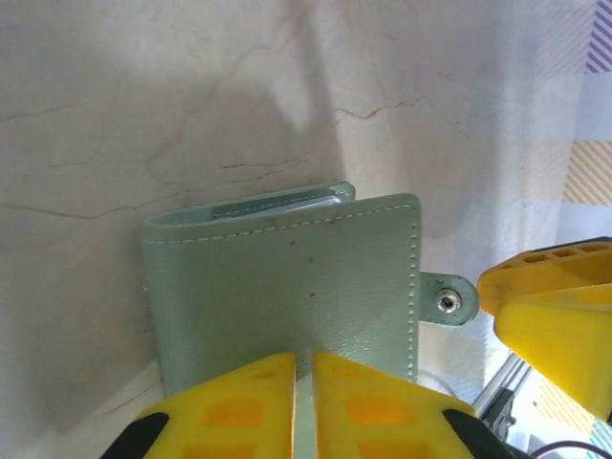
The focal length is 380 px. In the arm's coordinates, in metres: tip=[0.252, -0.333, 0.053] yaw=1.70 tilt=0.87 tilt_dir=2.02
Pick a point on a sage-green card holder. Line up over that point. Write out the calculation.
Sage-green card holder: pixel (255, 277)
Where the gripper would land: (219, 330)
Gap right in the image ≈ -0.006 m (measured parallel to the ground, though from here the point appears right of the landing spot)
Gap up in the image ≈ 0.024 m
Image right, in the arm's axes = (cos(yaw), sin(yaw)) = (cos(1.70), sin(1.70)) = (-0.129, 0.992)
Image up, in the arm's axes = (-sin(yaw), cos(yaw)) = (-0.992, -0.129)
Move = gap right * image right + gap up * image up = -0.006 * (-0.129, 0.992) + 0.024 * (-0.992, -0.129) = (-0.023, -0.009) m
New position = tip + move = (0.252, -0.333) + (-0.023, -0.009) = (0.229, -0.342) m
Length of the move = sqrt((-0.023)^2 + (-0.009)^2) = 0.025 m
Lined up already (within 0.02 m)? 0.025 >= 0.02, so no
